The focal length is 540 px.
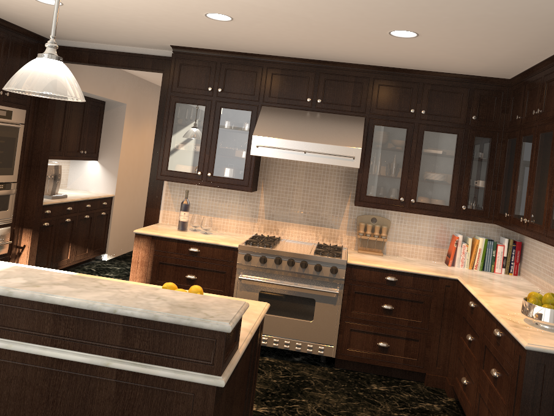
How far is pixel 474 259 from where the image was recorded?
15.7 ft

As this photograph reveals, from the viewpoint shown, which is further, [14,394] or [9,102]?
[9,102]

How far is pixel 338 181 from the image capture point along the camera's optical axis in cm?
509

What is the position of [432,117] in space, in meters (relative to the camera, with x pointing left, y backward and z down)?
(-1.36, -4.65, -0.79)

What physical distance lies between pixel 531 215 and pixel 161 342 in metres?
2.87

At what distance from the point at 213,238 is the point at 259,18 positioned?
6.66 ft

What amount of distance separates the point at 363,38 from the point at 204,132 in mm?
1823

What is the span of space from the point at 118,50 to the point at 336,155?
2515mm

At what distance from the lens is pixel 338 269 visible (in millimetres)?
4495

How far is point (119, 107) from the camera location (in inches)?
291

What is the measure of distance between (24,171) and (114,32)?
1755mm

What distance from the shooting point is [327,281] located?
4524 millimetres

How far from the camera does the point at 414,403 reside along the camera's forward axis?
4.15 metres

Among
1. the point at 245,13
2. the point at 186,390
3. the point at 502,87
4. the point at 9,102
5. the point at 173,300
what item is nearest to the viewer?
the point at 186,390

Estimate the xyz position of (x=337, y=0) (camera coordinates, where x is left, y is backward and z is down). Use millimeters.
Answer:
(-341, -2936, -1162)

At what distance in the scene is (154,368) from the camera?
6.32 ft

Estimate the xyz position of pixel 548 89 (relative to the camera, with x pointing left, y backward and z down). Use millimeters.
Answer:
(-1883, -3659, -817)

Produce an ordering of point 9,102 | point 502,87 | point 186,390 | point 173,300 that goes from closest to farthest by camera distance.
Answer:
point 186,390
point 173,300
point 502,87
point 9,102

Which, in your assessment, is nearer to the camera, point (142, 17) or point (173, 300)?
point (173, 300)

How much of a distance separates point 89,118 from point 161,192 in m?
2.42

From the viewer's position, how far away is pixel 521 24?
295cm

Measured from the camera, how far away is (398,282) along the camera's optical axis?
4.49m

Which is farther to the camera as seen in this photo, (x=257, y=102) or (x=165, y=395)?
(x=257, y=102)
